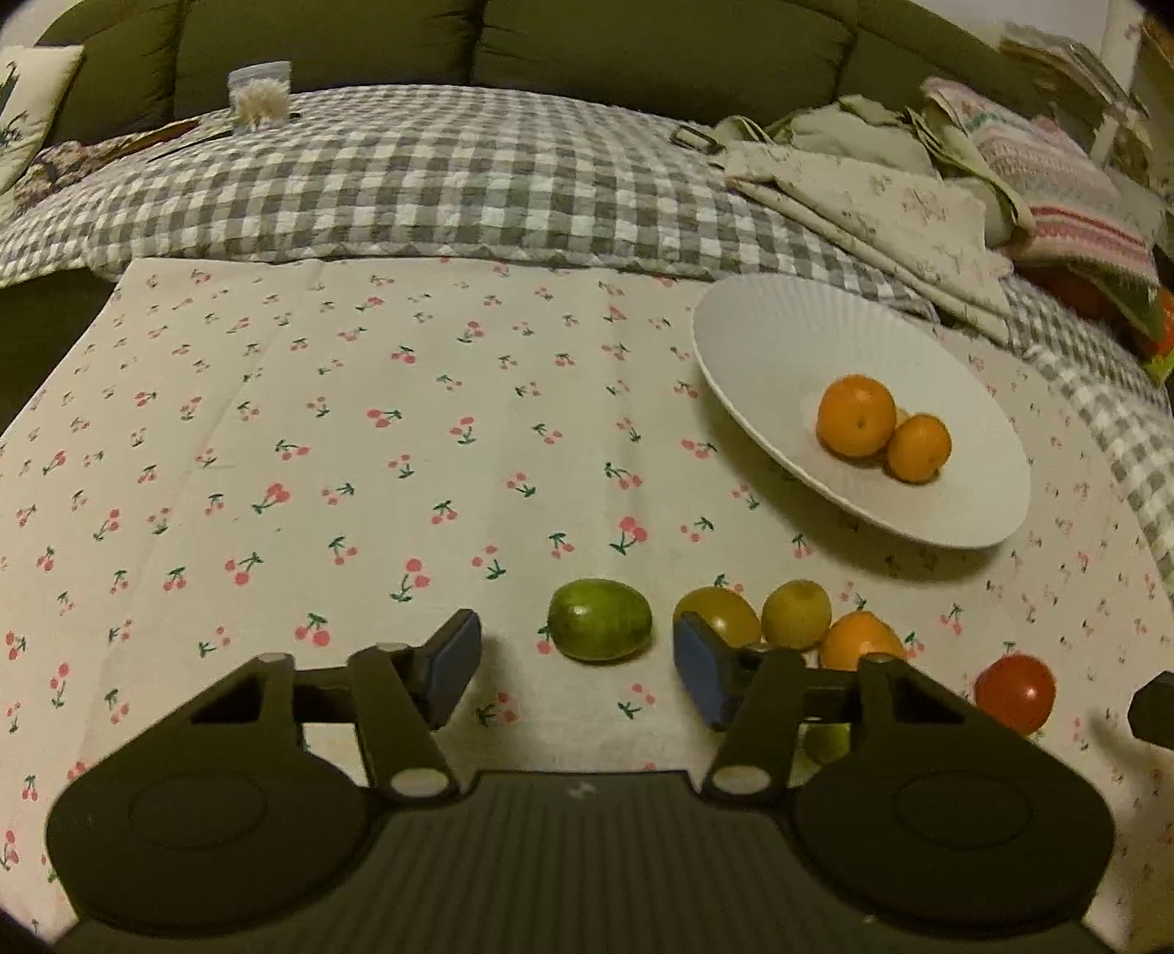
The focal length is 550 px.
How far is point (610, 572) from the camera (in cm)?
20.7
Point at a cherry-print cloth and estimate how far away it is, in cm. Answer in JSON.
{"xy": [312, 461], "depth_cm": 22.4}
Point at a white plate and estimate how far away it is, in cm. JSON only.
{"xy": [772, 339], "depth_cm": 29.8}
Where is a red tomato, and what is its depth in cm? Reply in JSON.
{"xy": [1017, 690], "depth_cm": 16.2}
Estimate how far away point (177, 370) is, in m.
0.252
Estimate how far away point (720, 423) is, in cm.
27.3
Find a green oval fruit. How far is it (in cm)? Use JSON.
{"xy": [601, 621], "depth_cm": 17.0}
